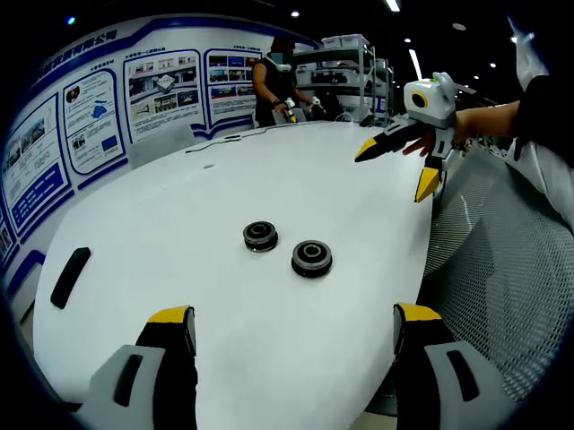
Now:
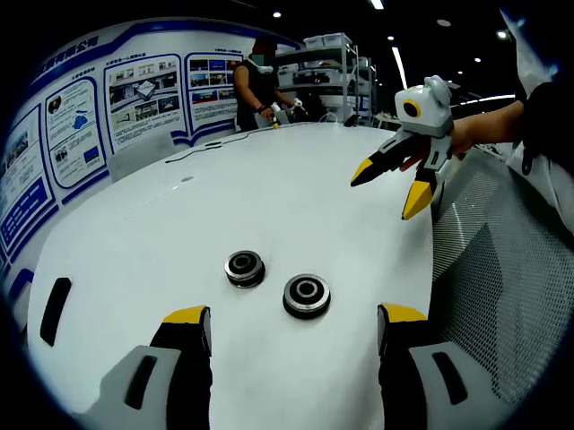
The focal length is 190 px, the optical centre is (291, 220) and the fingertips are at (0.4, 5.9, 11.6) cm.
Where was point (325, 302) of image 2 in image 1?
[327, 262]
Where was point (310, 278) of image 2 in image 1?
[316, 243]
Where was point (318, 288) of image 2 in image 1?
[322, 251]
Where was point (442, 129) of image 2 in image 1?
[446, 121]
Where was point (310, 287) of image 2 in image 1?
[315, 249]
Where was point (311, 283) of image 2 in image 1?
[316, 247]
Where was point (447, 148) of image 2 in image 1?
[451, 138]
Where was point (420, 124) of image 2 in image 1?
[426, 115]
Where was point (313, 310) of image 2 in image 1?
[316, 268]
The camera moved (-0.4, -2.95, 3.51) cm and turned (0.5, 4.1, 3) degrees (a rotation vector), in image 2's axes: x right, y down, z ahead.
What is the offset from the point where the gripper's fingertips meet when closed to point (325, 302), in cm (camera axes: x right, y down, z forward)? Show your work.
Match in image 1: (327, 262)
Lens distortion: too large to triangulate
Depth ≈ 15.6 cm
Right of the camera ≈ 3.0 cm
Down from the camera ≈ 7.3 cm
From the fingertips = (right, down, depth) − fingertips = (3.0, 7.3, 15.6) − (0.4, 5.9, 11.6) = (2.6, 1.4, 4.0) cm
Would the fingertips close on that exact spot? no
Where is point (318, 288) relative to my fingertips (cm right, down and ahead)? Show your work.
Match in image 1: (322, 251)
Lens distortion: too large to triangulate
Depth ≈ 16.6 cm
Right of the camera ≈ 2.5 cm
Down from the camera ≈ 6.4 cm
From the fingertips = (right, down, depth) − fingertips = (2.5, 6.4, 16.6) − (0.4, 5.9, 11.6) = (2.1, 0.5, 5.0) cm
Would the fingertips close on that exact spot? no
